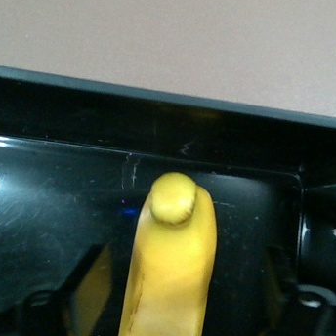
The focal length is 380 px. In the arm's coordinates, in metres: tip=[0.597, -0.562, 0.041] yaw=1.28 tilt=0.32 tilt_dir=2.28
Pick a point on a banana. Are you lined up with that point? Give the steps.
Banana: pixel (173, 271)
Going straight down, the gripper lands at: (186, 281)
Offset right in the image: about -0.007 m
Offset up in the image: about 0.007 m
Image right, in the arm's axes = (cos(yaw), sin(yaw)) = (cos(1.28), sin(1.28)) = (0.287, 0.958)
Image up, in the arm's axes = (-sin(yaw), cos(yaw)) = (-0.958, 0.287)
Move = offset right * image right + offset up * image up = -0.007 * (0.287, 0.958) + 0.007 * (-0.958, 0.287) = (-0.009, -0.005) m
Goal = tip + move = (0.597, -0.562) + (-0.009, -0.005) = (0.588, -0.567) m
Length of the move = sqrt((-0.009)^2 + (-0.005)^2) = 0.010 m
Lined up (within 0.02 m)? 0.010 < 0.02, so yes
